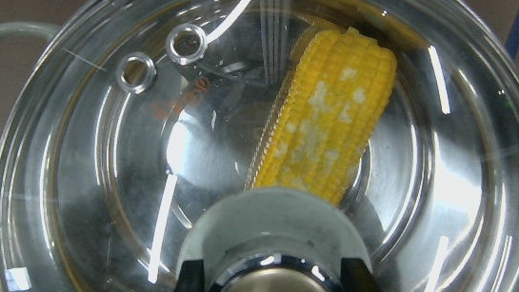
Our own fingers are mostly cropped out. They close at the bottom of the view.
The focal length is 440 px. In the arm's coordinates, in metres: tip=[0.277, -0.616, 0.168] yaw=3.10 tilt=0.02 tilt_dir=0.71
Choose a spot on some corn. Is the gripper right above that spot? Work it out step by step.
Corn: at (342, 83)
Spot straight below the gripper: (271, 282)
Gap right in the picture ≈ 0.039 m
Gap up in the picture ≈ 0.069 m
Picture right, in the arm's axes = (cos(yaw), sin(yaw)) = (cos(3.10), sin(3.10)) = (-0.999, 0.042)
Picture up, in the arm's axes = (-sin(yaw), cos(yaw)) = (-0.042, -0.999)
Move = gap right × picture right + gap up × picture up = 0.039 × (-0.999, 0.042) + 0.069 × (-0.042, -0.999) = (-0.042, -0.067) m
Target = tip + move = (0.277, -0.616) + (-0.042, -0.067) = (0.235, -0.683) m
Length of the move = √((-0.042)² + (-0.067)²) = 0.079 m
Lined up (within 0.02 m)? 0.079 ≥ 0.02, so no
